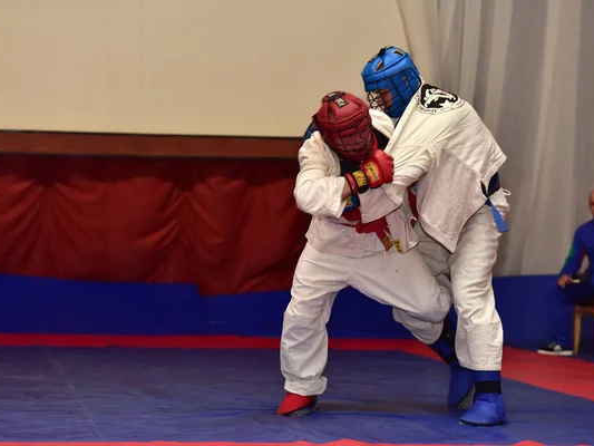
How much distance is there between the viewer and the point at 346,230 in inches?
253

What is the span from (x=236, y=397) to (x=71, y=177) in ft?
16.8

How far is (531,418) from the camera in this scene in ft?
21.5

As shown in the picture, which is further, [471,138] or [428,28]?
[428,28]

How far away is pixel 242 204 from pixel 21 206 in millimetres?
1692

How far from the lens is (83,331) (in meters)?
12.1

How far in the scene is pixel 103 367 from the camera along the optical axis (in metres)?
9.03

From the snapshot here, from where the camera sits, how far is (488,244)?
645cm

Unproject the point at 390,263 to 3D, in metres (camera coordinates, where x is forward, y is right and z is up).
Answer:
(6.49, 0.38, -0.16)

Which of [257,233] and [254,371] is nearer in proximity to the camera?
[254,371]

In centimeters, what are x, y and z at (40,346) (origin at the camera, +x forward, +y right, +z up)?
(1064, -169, -81)

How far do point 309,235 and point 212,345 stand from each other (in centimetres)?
473

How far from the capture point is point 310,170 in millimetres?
6097

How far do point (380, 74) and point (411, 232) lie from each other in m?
0.69

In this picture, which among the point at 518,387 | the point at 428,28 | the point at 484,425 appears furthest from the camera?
the point at 428,28

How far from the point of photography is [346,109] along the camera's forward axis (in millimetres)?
5842

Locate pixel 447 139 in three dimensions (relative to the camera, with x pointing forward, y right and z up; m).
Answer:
(6.23, 0.58, 0.32)

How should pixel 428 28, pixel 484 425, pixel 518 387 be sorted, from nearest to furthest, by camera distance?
pixel 484 425 → pixel 518 387 → pixel 428 28

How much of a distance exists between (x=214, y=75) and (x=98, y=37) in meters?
0.94

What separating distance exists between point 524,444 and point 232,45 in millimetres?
7365

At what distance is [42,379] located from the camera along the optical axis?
8081 millimetres

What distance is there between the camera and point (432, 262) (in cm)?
694

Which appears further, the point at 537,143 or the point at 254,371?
the point at 537,143
